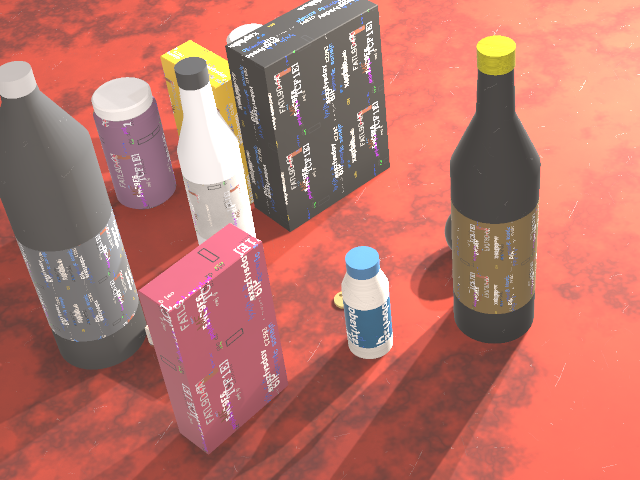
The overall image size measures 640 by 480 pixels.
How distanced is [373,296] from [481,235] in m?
0.112

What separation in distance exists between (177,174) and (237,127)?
0.497 feet

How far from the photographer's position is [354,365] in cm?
102.0

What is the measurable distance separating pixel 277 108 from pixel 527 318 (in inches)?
12.28

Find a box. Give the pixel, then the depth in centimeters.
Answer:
(311,107), 109.6 centimeters

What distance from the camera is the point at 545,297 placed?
41.71 inches

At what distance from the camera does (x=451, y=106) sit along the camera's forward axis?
1305 millimetres

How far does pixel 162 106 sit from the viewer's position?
1.366 metres

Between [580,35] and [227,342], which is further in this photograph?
[580,35]

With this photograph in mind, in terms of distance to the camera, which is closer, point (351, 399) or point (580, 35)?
point (351, 399)

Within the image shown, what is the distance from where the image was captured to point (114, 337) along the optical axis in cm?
103.0

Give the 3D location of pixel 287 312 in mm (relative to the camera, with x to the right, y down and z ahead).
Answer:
(-32, 71, 1079)

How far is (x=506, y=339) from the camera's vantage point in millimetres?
1019

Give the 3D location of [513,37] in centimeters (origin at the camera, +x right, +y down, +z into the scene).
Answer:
(24.8, -25.9, 140.1)

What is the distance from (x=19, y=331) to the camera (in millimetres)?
1097

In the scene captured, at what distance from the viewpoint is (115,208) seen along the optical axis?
1226 mm

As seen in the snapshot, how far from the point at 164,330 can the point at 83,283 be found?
0.143 meters
